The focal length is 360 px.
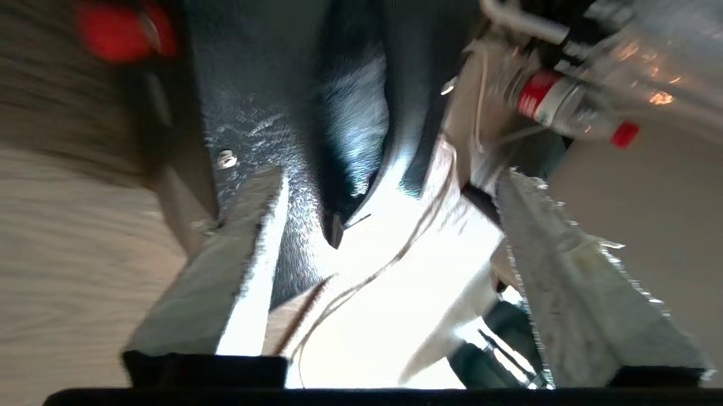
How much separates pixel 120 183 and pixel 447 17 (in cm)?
25.3

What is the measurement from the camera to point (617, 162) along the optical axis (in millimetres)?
542

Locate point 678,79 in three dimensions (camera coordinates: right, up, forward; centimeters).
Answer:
(33.0, 13.0, 37.4)

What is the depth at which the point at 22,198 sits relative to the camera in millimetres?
232

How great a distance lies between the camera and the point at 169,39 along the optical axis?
0.396 ft

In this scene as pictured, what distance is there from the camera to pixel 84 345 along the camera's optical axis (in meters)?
0.335

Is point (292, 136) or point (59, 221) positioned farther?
point (59, 221)

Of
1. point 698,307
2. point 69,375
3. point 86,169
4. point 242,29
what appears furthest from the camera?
point 698,307

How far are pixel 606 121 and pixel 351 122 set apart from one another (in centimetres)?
40.7

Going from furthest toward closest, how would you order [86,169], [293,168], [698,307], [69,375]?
1. [698,307]
2. [69,375]
3. [86,169]
4. [293,168]

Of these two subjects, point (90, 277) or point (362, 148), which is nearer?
point (362, 148)

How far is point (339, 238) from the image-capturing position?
22.6 centimetres

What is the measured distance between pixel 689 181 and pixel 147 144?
2.115 ft

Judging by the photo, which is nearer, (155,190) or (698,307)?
(155,190)

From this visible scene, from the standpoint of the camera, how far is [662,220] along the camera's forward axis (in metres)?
0.505

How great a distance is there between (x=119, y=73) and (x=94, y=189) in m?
0.087

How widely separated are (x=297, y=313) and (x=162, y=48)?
1.691 feet

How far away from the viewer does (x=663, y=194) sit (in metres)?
0.506

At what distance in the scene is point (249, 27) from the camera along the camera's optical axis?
0.130 metres

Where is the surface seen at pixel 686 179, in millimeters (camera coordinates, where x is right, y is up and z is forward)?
(444, 35, 492)

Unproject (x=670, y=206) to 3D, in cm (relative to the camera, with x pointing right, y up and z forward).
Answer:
(43.0, -0.3, 50.0)

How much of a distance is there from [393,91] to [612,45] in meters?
0.332

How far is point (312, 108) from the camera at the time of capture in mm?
169
